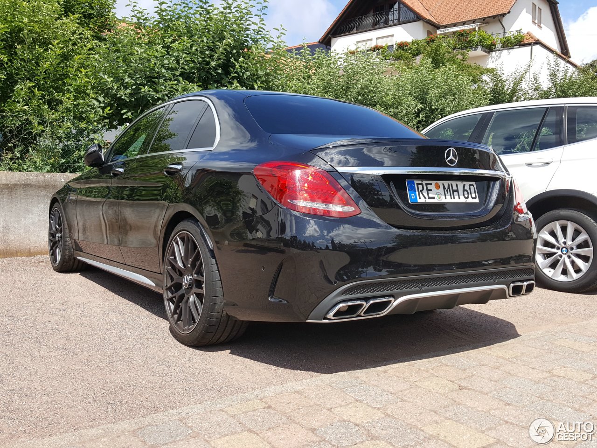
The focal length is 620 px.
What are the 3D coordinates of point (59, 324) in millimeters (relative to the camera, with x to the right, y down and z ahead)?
(-1728, 725, 4457)

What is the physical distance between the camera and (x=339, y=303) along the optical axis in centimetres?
309

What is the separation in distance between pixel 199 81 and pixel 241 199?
6362mm

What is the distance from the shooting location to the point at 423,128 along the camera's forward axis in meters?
13.5

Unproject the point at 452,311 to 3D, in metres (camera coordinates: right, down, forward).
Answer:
(1.26, 0.72, 5.03)

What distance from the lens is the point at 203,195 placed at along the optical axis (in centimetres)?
370

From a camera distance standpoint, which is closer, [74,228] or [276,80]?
[74,228]

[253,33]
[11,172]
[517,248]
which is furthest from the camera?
[253,33]

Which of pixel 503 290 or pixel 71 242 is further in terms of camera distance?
pixel 71 242

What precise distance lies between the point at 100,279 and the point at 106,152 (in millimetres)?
1336

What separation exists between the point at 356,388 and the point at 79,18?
20.3m

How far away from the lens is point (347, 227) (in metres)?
3.12

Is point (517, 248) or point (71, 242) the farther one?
point (71, 242)

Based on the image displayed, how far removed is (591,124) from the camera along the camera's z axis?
240 inches

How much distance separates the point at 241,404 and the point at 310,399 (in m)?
0.33

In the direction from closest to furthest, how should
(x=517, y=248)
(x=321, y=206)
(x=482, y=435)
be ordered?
(x=482, y=435), (x=321, y=206), (x=517, y=248)

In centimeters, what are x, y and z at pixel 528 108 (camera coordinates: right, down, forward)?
(248, -125, 666)

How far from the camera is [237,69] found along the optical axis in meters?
9.30

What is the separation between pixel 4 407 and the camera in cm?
290

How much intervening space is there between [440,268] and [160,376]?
1630mm

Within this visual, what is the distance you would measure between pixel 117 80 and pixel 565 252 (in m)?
6.39

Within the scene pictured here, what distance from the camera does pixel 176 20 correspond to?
9.45 meters

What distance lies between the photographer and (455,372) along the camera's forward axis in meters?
3.39
